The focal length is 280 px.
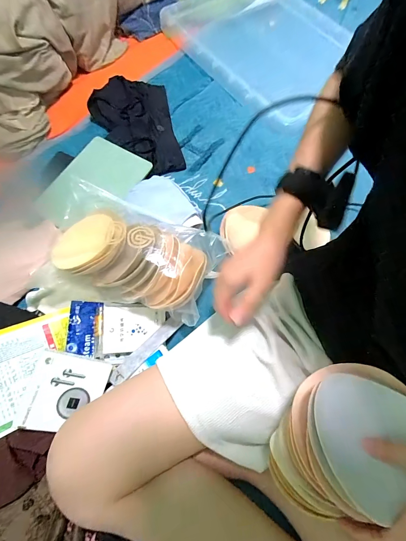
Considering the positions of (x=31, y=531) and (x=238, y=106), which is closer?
(x=31, y=531)

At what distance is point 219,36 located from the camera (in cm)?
83.2

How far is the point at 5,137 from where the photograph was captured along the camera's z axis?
0.649m

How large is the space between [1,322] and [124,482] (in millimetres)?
358

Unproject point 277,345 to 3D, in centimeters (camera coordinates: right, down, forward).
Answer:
(10.2, 10.3, 37.9)

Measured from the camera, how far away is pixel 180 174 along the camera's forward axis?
668 millimetres

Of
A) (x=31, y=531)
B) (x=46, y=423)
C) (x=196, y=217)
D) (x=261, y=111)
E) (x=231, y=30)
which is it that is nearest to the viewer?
(x=31, y=531)

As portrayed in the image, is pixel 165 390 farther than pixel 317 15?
No

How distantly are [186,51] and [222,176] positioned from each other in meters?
0.489

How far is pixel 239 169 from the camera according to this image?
0.656 meters

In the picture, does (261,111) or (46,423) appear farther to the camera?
(261,111)

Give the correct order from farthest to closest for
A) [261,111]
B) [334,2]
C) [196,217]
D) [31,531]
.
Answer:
[334,2]
[261,111]
[196,217]
[31,531]

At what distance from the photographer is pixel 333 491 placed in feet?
0.893

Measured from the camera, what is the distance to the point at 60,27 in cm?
69.5

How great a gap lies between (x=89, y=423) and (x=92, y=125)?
28.15 inches

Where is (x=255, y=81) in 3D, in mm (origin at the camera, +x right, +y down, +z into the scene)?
(141, -510, 751)

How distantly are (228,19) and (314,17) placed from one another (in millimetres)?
263

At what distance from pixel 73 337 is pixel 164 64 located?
83.1 centimetres

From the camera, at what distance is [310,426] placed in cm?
31.1

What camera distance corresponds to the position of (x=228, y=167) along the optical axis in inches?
26.17

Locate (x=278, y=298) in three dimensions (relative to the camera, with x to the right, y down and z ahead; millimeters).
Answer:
(112, 42, 411)

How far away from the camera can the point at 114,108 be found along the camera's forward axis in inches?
28.43

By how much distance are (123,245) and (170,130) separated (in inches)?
16.52
